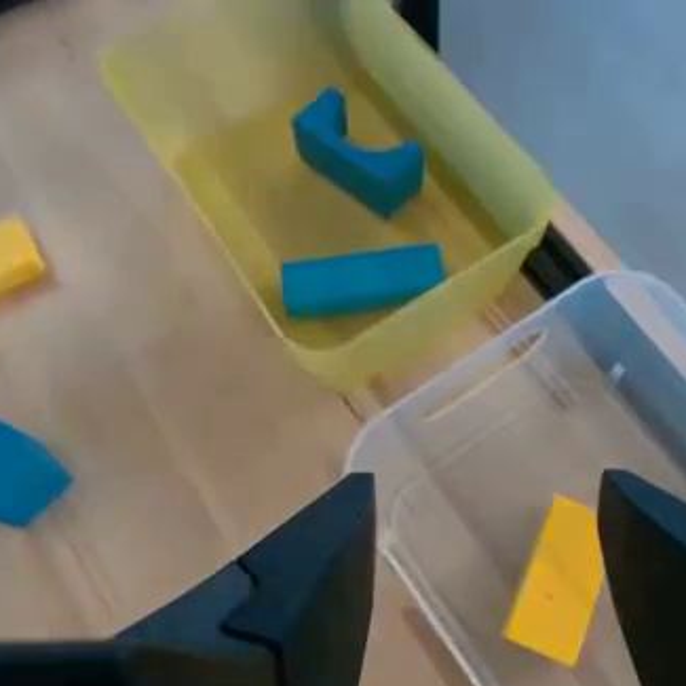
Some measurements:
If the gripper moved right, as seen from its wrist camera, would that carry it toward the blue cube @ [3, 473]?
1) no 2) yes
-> 1)
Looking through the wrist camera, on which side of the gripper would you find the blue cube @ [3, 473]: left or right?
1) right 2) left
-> 2)
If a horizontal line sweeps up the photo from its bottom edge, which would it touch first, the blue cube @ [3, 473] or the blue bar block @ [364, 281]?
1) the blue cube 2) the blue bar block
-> 1)
